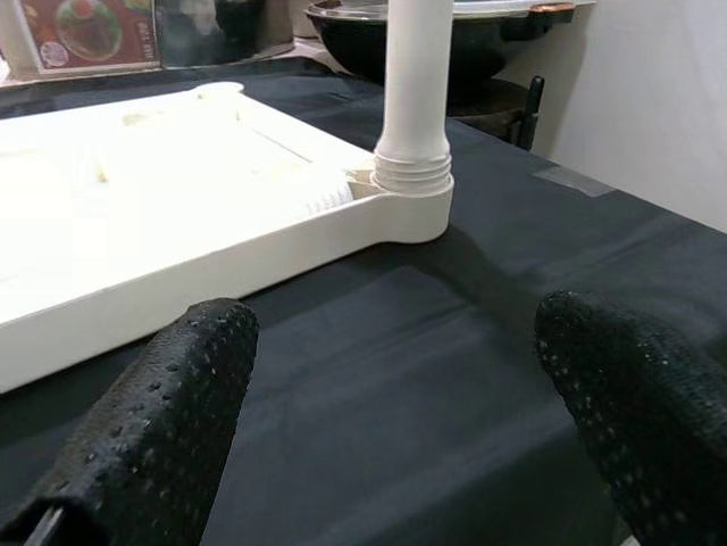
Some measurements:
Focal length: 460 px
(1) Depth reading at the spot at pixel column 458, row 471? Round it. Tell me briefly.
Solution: 17 centimeters.
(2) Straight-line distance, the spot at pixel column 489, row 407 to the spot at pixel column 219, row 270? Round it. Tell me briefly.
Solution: About 14 centimeters.
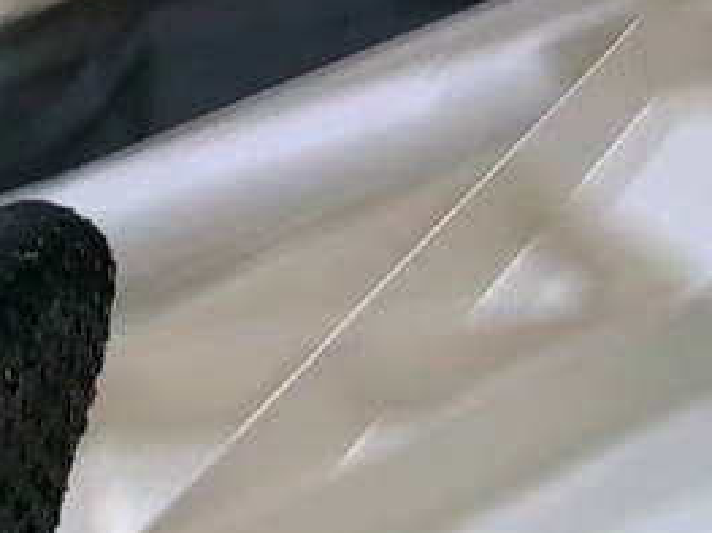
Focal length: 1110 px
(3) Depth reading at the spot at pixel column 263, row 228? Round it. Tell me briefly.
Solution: 35 centimeters.
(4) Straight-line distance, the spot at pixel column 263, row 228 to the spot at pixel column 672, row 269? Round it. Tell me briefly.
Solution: About 13 centimeters.
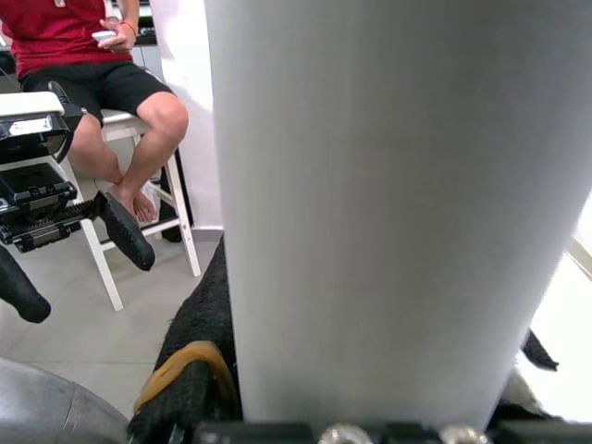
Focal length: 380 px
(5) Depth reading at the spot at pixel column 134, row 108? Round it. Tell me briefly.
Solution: 108 centimeters.
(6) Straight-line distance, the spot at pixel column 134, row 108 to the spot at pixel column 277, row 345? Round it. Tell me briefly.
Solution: About 117 centimeters.
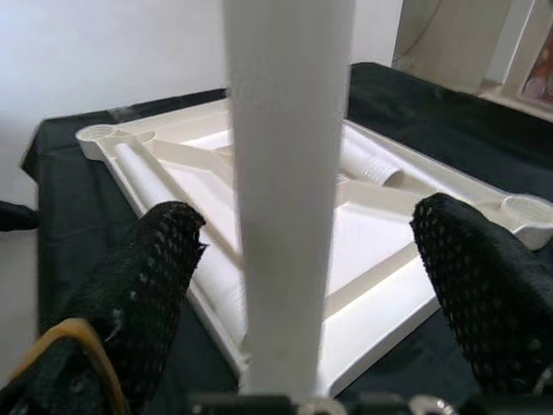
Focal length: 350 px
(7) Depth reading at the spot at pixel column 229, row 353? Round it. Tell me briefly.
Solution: 23 centimeters.
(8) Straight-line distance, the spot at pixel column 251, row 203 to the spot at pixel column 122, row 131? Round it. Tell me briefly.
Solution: About 46 centimeters.
